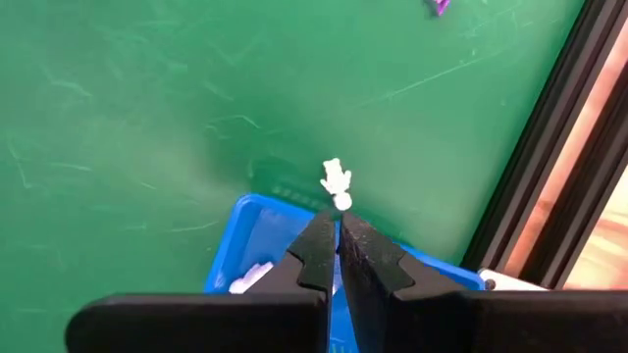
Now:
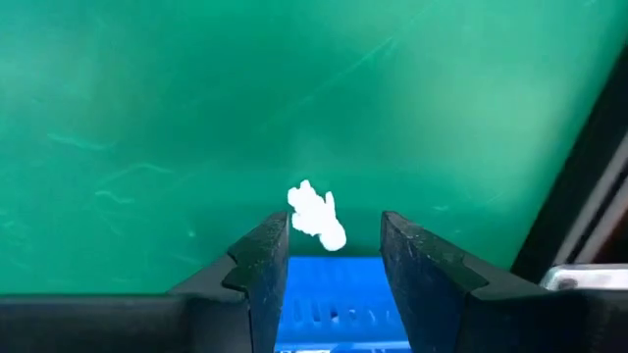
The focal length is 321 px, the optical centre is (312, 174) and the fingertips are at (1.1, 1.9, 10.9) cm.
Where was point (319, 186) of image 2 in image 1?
[344, 164]
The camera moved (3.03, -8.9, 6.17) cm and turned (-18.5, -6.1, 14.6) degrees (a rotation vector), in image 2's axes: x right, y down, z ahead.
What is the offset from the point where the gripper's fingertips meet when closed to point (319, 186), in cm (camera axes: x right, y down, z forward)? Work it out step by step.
Match in image 1: (344, 164)
Lens distortion: small
Without the rotation = (344, 164) rotated by (18.5, 6.1, -14.6) degrees = (365, 42)
Shift in y = 42 − 186 = -144 px
Pixels from centre = 42 − 174 = -132 px
Depth = (focal length × move down − pixels from centre × move ahead) / shift = (321 × (-8.9) − (-132) × 6.17) / (-144) = (-2856.9 − (-814.44)) / (-144) = -2042.46 / (-144) = 14.2 cm
Right of the camera = (x − centre x) × depth / focal length = (319 − 312) × 14.2 / 321 = 0.3 cm
Down from the camera = (y − centre y) × depth / focal length = (186 − 174) × 14.2 / 321 = 0.5 cm
Offset = (right, down, depth) − fingertips = (0.3, 0.5, 14.2) − (1.1, 1.9, 10.9) = (-0.8, -1.4, 3.3) cm
Is that point where the fingertips would close? no
